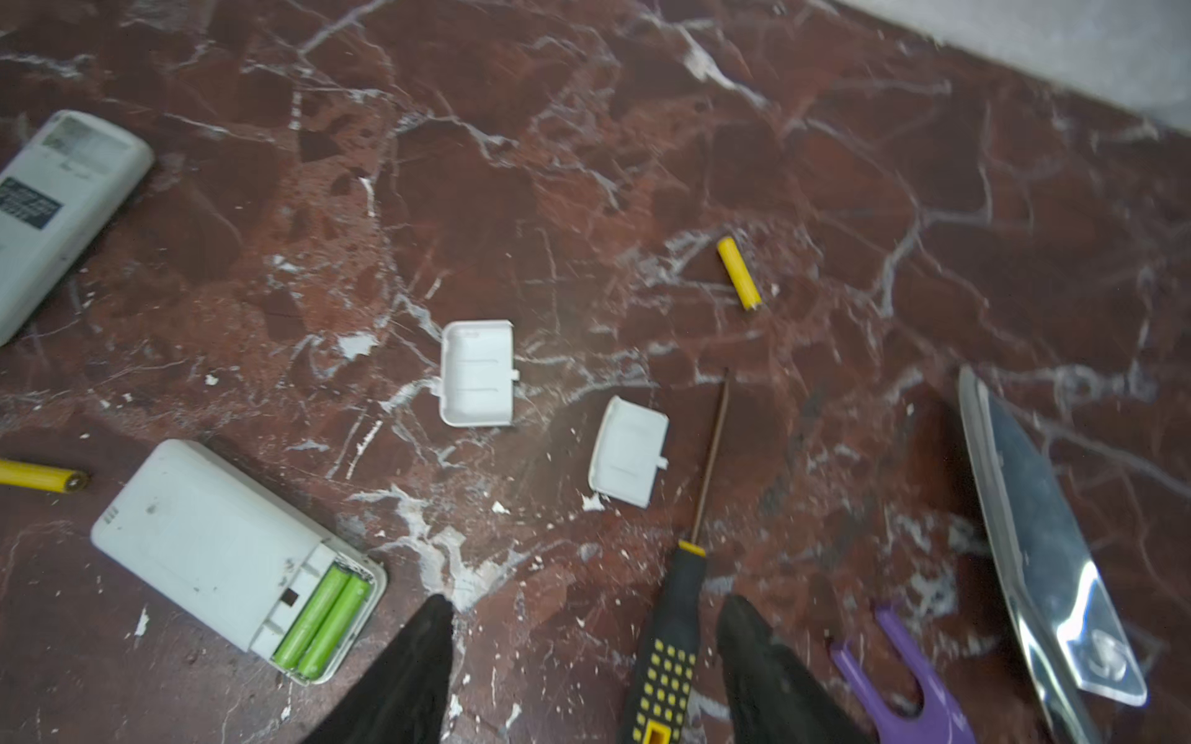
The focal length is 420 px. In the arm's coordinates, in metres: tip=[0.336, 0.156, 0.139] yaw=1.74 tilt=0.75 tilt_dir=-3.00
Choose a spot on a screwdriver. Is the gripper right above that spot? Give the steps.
Screwdriver: pixel (670, 643)
Spot straight below the gripper: (567, 552)
Offset right in the picture ≈ 0.047 m
Offset up in the picture ≈ -0.034 m
Picture right, in the arm's axes = (cos(yaw), sin(yaw)) = (cos(1.74), sin(1.74)) = (-0.168, 0.986)
Picture up, in the arm's axes = (-sin(yaw), cos(yaw)) = (-0.986, -0.168)
Move = offset right × picture right + offset up × picture up = 0.047 × (-0.168, 0.986) + (-0.034) × (-0.986, -0.168) = (0.026, 0.052) m
New position = tip + move = (0.336, 0.156) + (0.026, 0.052) = (0.362, 0.208) m
Distance to move = √(0.026² + 0.052²) = 0.058 m
Lined up (within 0.02 m)? 0.058 ≥ 0.02, so no
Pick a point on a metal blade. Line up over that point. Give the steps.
Metal blade: pixel (1043, 547)
Spot straight below the gripper: (567, 552)
Offset right in the picture ≈ 0.239 m
Offset up in the picture ≈ 0.004 m
Picture right, in the arm's axes = (cos(yaw), sin(yaw)) = (cos(1.74), sin(1.74)) = (-0.168, 0.986)
Picture up, in the arm's axes = (-sin(yaw), cos(yaw)) = (-0.986, -0.168)
Move = offset right × picture right + offset up × picture up = 0.239 × (-0.168, 0.986) + 0.004 × (-0.986, -0.168) = (-0.044, 0.235) m
New position = tip + move = (0.336, 0.156) + (-0.044, 0.235) = (0.292, 0.391) m
Distance to move = √((-0.044)² + 0.235²) = 0.239 m
Lined up before the move (within 0.02 m)? 0.239 ≥ 0.02, so no
